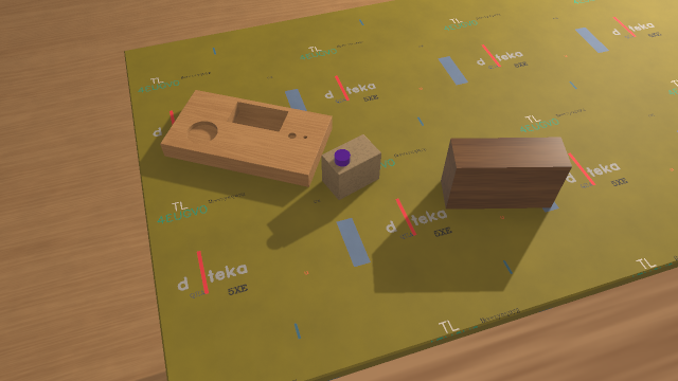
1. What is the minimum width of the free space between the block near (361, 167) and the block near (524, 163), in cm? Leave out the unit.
8
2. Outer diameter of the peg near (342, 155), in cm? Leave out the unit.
2
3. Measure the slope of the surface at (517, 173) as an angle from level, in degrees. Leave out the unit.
89
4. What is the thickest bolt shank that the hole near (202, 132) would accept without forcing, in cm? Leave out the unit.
4
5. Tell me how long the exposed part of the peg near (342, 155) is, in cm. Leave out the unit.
1
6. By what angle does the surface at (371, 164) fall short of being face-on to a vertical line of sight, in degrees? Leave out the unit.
89
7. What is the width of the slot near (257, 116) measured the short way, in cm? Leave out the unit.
4
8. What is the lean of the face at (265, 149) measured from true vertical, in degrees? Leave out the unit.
90
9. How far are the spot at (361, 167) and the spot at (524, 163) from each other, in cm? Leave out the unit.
19
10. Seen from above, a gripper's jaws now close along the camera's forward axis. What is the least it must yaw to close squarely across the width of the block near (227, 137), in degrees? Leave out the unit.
15
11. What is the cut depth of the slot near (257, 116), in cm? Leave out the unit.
2
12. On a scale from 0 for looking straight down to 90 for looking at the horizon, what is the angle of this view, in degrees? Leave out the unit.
38
